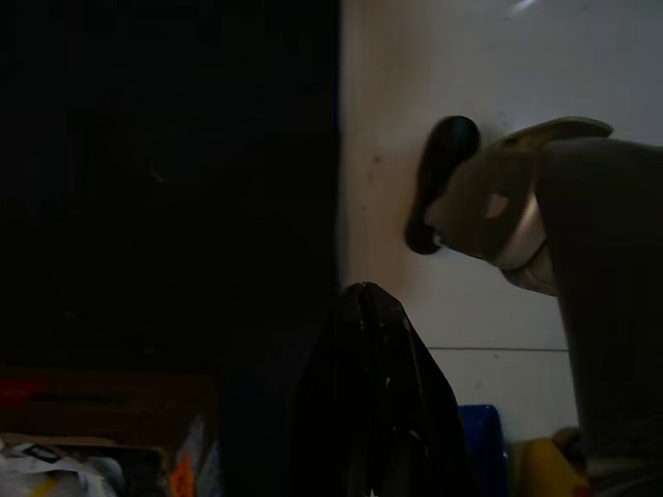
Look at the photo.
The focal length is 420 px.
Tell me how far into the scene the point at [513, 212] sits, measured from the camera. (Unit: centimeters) It's 19.4 cm away.
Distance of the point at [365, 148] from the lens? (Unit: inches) Roughly 21.7 in from the viewpoint.
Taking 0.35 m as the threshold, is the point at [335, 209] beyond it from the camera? Yes
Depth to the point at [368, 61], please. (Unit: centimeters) The point at [368, 61] sits about 52.2 cm away.
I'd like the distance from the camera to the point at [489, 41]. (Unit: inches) That's 20.9 in.
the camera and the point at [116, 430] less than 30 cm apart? No
